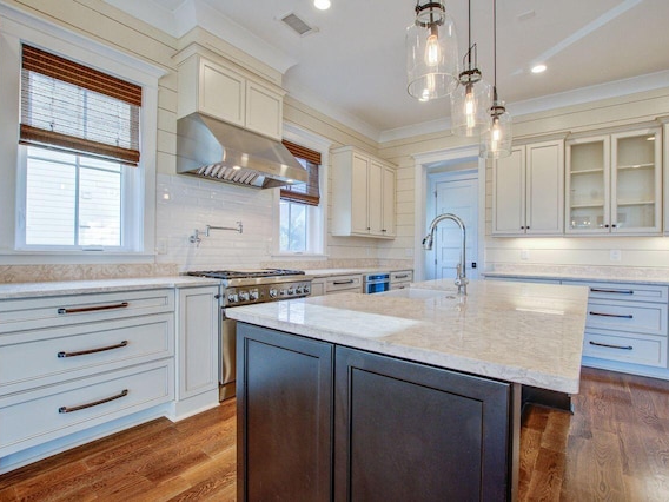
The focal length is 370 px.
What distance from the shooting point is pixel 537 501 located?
1.66m

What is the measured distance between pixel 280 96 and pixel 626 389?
3936 millimetres

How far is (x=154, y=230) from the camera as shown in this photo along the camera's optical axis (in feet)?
9.21

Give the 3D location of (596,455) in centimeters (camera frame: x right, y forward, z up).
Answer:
(148, 202, -115)

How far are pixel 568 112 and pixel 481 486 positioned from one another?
4.47 meters

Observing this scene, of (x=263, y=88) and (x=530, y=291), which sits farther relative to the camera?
(x=263, y=88)

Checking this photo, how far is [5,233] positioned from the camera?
7.12 feet

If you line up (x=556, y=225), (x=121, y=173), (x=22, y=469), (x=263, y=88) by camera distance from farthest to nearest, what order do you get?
(x=556, y=225) → (x=263, y=88) → (x=121, y=173) → (x=22, y=469)

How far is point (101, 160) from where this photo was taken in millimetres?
2616

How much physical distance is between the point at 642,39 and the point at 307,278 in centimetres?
346

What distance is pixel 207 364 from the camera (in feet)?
8.51

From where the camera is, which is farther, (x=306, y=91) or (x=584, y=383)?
(x=306, y=91)

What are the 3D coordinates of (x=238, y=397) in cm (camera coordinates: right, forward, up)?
(-36, 140, -56)

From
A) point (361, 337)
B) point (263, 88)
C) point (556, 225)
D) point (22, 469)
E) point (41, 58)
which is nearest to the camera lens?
point (361, 337)

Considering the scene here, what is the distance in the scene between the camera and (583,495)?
66.7 inches

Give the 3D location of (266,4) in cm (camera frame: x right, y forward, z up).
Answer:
(-49, 268, 179)

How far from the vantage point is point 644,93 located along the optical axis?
3.62 m

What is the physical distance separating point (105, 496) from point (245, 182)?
7.94ft

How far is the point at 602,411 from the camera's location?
2.56 metres

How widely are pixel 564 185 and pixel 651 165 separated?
0.77 metres

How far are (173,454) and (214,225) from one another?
1.78 metres

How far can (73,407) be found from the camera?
2.02m

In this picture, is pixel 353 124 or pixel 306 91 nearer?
pixel 306 91
